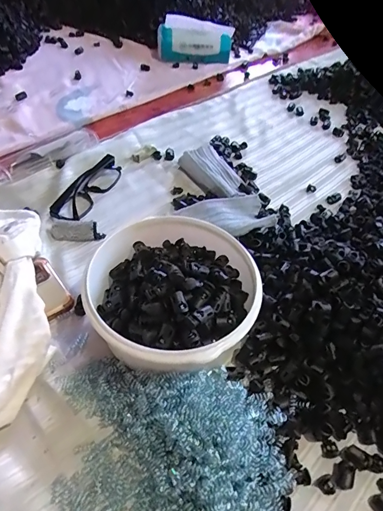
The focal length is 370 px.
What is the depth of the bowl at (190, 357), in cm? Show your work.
Endpoints: (81, 293), (262, 293)
Physical span ≈ 18.2 cm
Span in the image = 262 − 81 = 181 px
Depth = focal length × physical span / span in the image = 370 × 18.2 / 181 = 37.2 cm
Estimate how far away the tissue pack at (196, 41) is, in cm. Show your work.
Endpoints: (157, 36), (232, 43)
Physical span ≈ 16.5 cm
Span in the image = √((232 − 157)² + (43 − 36)²) = 75 px
Depth = focal length × physical span / span in the image = 370 × 16.5 / 75 = 81.4 cm
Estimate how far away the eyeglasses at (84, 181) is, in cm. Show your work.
Endpoints: (114, 157), (54, 218)
Physical span ≈ 11.7 cm
Span in the image = √((114 − 54)² + (218 − 157)²) = 86 px
Depth = focal length × physical span / span in the image = 370 × 11.7 / 86 = 50.3 cm
